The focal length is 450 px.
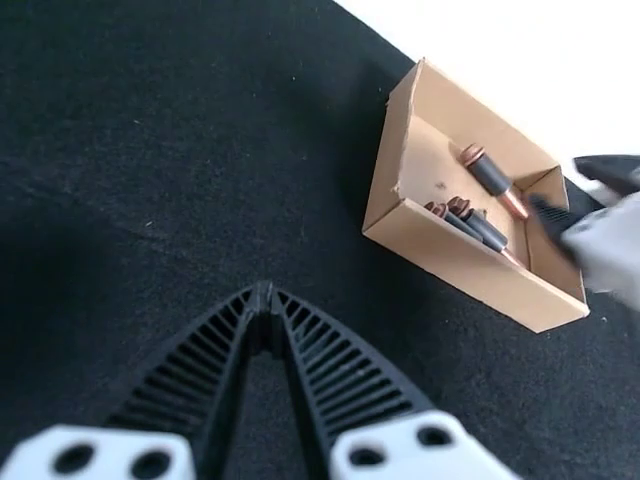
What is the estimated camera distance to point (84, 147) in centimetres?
19.5

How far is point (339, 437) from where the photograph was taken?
0.081 metres

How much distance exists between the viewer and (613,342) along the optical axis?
0.329 m

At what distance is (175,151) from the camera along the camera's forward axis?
21.9 centimetres

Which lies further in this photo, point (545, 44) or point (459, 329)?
point (545, 44)

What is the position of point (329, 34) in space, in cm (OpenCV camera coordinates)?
(1.5, -15.1, 34.4)

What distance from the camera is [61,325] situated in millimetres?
159

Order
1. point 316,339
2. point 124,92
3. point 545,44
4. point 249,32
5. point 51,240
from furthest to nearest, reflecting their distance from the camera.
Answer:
point 545,44 > point 249,32 > point 124,92 > point 51,240 > point 316,339

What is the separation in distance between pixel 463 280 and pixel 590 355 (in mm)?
122

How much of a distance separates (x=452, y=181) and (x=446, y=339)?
0.131 metres

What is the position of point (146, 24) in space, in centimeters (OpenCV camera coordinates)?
(-9.0, -11.5, 25.1)

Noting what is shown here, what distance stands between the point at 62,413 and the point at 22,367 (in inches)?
0.78

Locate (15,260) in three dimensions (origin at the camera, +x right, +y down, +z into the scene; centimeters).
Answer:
(-10.4, 0.9, 16.1)

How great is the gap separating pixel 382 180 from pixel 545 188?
0.173m

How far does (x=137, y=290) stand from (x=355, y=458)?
127mm

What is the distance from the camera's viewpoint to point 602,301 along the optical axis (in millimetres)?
349

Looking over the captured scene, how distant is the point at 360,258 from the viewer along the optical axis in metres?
0.247

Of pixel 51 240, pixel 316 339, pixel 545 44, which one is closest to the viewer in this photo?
pixel 316 339

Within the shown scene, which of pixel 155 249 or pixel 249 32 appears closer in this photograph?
pixel 155 249

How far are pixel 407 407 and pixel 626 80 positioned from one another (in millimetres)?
398

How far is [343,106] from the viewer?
0.308 metres

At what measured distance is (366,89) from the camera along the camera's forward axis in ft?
1.093
